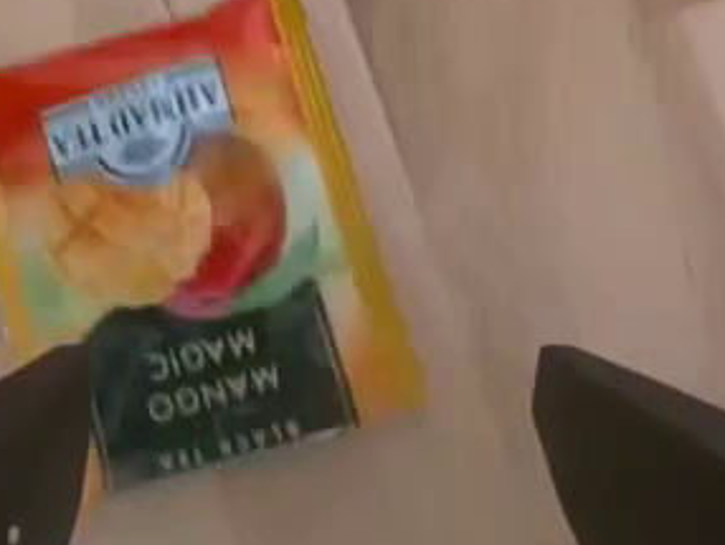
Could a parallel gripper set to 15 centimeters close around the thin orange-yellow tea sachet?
yes
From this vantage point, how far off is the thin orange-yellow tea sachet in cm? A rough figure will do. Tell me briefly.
That's 14 centimeters.
